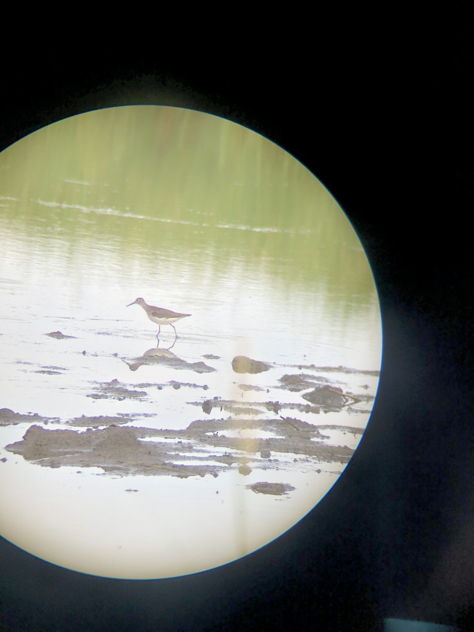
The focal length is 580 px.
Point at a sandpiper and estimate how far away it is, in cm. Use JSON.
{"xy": [159, 315], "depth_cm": 180.9}
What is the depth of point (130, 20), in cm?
180.8
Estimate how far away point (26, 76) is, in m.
1.814
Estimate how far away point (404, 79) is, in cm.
187.6
